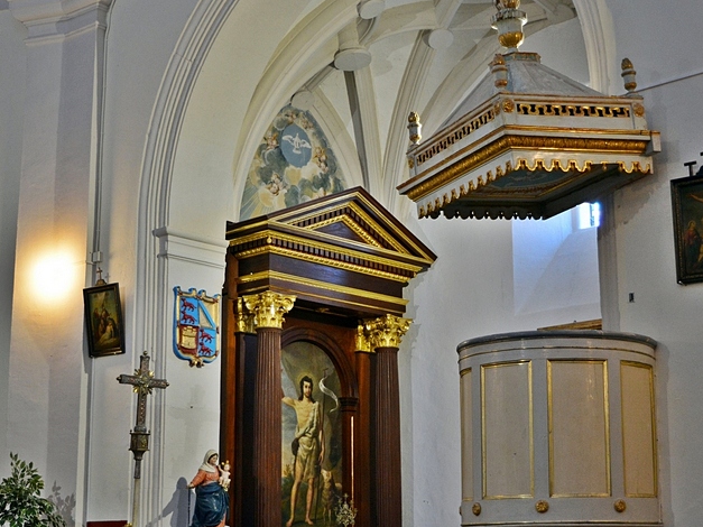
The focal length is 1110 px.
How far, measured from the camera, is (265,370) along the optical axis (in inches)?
403

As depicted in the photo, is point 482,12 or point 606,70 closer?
point 606,70

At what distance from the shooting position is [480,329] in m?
11.5

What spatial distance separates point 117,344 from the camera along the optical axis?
8837 millimetres

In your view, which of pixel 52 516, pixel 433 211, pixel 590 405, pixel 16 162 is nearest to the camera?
pixel 590 405

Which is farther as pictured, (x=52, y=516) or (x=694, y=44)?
(x=52, y=516)

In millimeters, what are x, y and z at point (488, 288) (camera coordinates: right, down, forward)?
(1427, 263, 11568)

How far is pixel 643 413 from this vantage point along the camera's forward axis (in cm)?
544

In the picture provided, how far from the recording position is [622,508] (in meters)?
5.20

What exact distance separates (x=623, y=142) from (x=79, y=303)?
5163mm

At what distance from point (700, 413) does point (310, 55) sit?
22.2 ft

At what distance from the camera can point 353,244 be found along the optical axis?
11.1m

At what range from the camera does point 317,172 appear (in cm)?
1234

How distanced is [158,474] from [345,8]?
4925 millimetres

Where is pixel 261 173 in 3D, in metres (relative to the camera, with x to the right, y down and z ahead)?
(-0.94, -0.94, 11.71)

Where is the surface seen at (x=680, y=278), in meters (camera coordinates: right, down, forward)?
(1.66, 0.08, 5.57)

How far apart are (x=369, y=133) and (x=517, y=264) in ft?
7.90

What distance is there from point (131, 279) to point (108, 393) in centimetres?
92

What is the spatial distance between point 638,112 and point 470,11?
6.24 metres

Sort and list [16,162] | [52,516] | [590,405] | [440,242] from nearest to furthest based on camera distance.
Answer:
1. [590,405]
2. [52,516]
3. [16,162]
4. [440,242]

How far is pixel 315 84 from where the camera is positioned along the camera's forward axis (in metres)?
12.2

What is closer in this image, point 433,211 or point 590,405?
point 590,405

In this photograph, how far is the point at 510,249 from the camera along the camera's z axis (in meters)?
11.5
